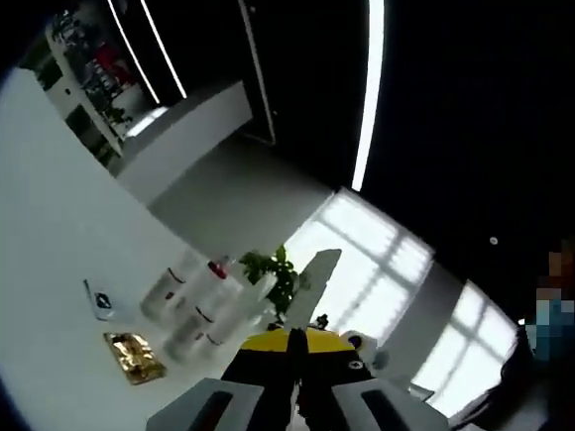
**How far off is the spot at column 154, row 271 from whoever took this picture? Use centimetres. Round it.**
The spot at column 154, row 271 is at a depth of 53 cm.

**What's the 3D distance the spot at column 413, row 283 to the spot at column 124, row 297? Use centimetres. Round it.**
A string stretched from the spot at column 413, row 283 to the spot at column 124, row 297 would measure 291 cm.

**How far does the camera sit from the spot at column 413, row 283? Use centimetres. Round it.**
The z-distance from the camera to the spot at column 413, row 283 is 230 cm.

**Where along the depth axis is the spot at column 219, row 211, counting from the camera? Use centimetres. Round it.**
From where the picture was taken, the spot at column 219, row 211 is about 316 cm away.

